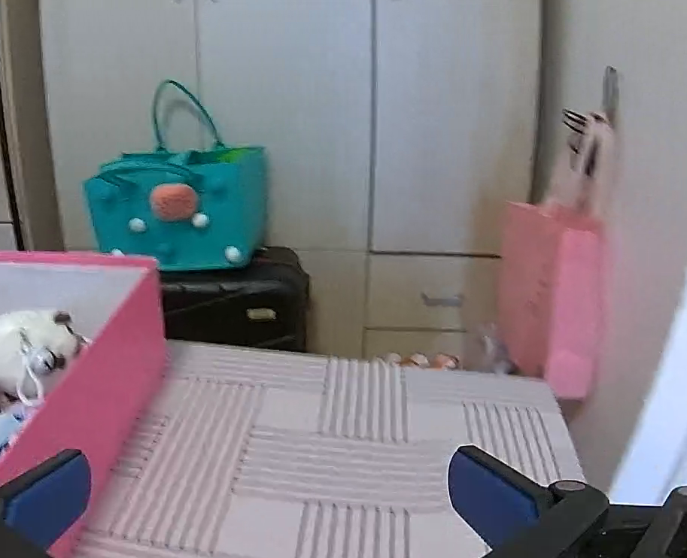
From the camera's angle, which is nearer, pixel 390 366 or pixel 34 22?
pixel 390 366

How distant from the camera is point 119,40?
1025 millimetres

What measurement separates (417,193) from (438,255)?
0.152 meters

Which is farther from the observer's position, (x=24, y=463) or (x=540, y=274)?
(x=540, y=274)

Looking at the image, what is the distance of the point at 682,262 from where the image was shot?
0.563 m

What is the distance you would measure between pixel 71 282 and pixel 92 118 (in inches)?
29.67

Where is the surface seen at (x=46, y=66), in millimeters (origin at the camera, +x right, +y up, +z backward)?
(-626, 481, -1031)

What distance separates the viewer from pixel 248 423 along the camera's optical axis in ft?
1.453

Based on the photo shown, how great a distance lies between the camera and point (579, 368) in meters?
0.790

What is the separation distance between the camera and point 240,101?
1093 mm

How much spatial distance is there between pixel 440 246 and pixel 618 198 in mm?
521

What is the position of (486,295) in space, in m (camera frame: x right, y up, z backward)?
(0.337, -0.036, -1.287)

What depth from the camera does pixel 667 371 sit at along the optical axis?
59.2 centimetres

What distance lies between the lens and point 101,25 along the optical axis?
100.9 cm

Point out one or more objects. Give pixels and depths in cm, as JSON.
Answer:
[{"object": "box", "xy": [93, 400], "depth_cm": 33.8}, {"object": "black case", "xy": [236, 302], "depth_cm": 102.1}, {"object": "bare cloth", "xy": [349, 445], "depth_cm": 42.7}, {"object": "white plush", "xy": [18, 344], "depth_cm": 37.0}]

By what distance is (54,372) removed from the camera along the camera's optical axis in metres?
0.395

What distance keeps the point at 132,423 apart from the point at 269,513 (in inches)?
5.55

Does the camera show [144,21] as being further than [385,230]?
No
